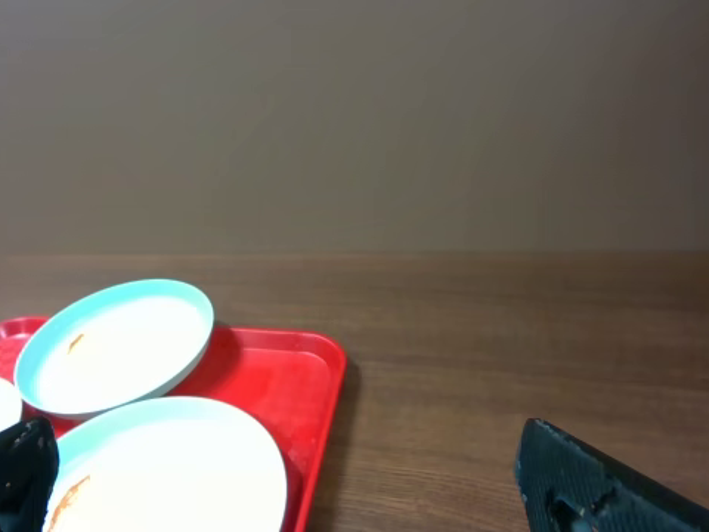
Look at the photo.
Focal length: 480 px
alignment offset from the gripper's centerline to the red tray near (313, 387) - 20 mm right / 178 mm down
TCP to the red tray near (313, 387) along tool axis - 236 mm
